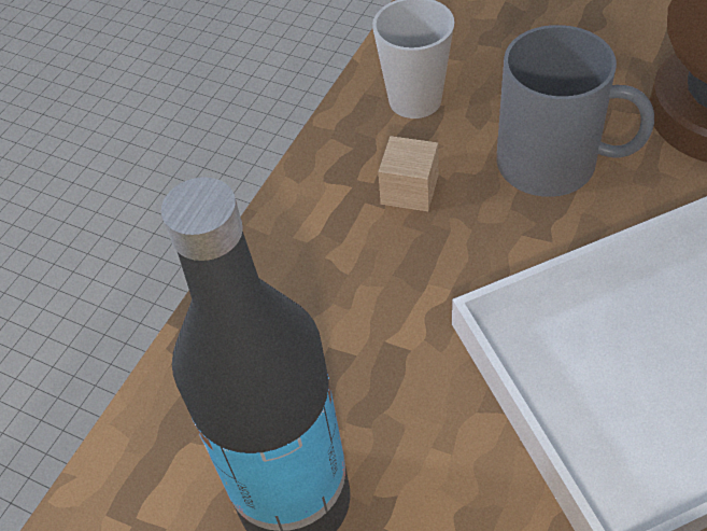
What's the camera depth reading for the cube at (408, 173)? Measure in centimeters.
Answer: The camera is 71.4 cm from the cube at (408, 173).
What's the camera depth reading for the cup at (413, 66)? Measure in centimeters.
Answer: The camera is 74.8 cm from the cup at (413, 66).
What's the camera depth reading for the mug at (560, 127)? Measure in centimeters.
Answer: The camera is 67.8 cm from the mug at (560, 127).
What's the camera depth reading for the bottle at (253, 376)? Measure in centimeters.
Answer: The camera is 42.0 cm from the bottle at (253, 376).
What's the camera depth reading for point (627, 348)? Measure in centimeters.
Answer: The camera is 64.8 cm from point (627, 348).
